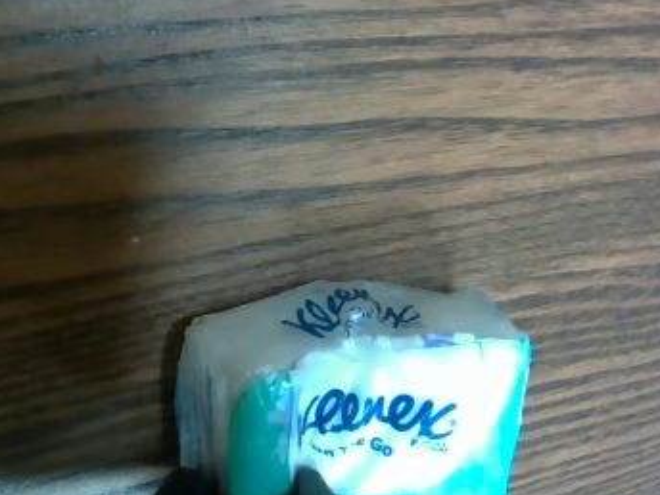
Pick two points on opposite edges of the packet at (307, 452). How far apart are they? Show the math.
Physical size ≈ 5.3 cm
Edges: (181, 452), (513, 452)
Size in pixels = 513 - 181 = 332 px
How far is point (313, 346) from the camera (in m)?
0.086
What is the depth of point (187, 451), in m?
0.099
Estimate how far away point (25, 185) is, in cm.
8.5
